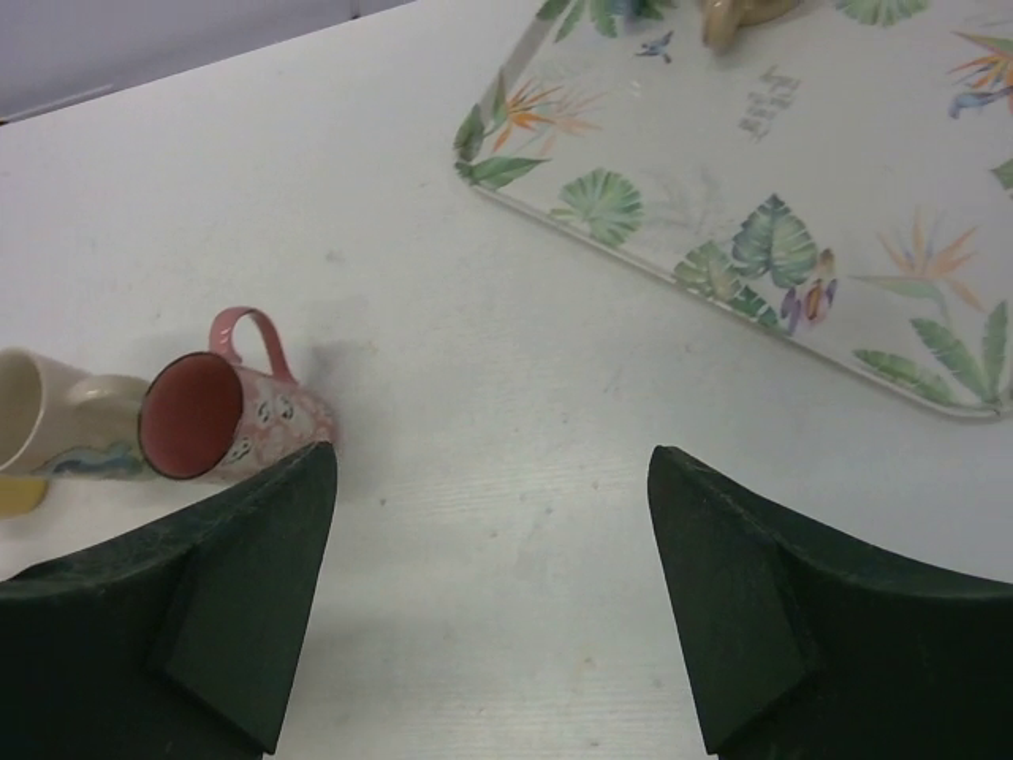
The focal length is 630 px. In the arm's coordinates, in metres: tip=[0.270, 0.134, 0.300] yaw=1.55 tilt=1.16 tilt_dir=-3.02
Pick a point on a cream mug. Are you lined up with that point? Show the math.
Cream mug: pixel (68, 420)
Going straight down, the gripper lands at: (630, 515)
Gap right in the picture ~ -0.390 m
Gap up in the picture ~ 0.067 m
Picture right, in the arm's axes = (cos(yaw), sin(yaw)) = (cos(1.55), sin(1.55)) = (0.021, 1.000)
Picture up, in the arm's axes = (-sin(yaw), cos(yaw)) = (-1.000, 0.021)
Move = gap right * picture right + gap up * picture up = -0.390 * (0.021, 1.000) + 0.067 * (-1.000, 0.021) = (-0.075, -0.389) m
New position = tip + move = (0.270, 0.134) + (-0.075, -0.389) = (0.195, -0.255) m
Length of the move = sqrt((-0.075)**2 + (-0.389)**2) = 0.396 m
Lined up (within 0.02 m)? 0.396 >= 0.02, so no
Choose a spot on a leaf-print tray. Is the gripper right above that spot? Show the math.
Leaf-print tray: pixel (811, 178)
Going straight down, the gripper lands at: (630, 515)
Gap right in the picture ~ 0.140 m
Gap up in the picture ~ 0.230 m
Picture right, in the arm's axes = (cos(yaw), sin(yaw)) = (cos(1.55), sin(1.55)) = (0.021, 1.000)
Picture up, in the arm's axes = (-sin(yaw), cos(yaw)) = (-1.000, 0.021)
Move = gap right * picture right + gap up * picture up = 0.140 * (0.021, 1.000) + 0.230 * (-1.000, 0.021) = (-0.227, 0.145) m
New position = tip + move = (0.270, 0.134) + (-0.227, 0.145) = (0.043, 0.279) m
Length of the move = sqrt((-0.227)**2 + 0.145**2) = 0.269 m
Lined up (within 0.02 m)? 0.269 >= 0.02, so no
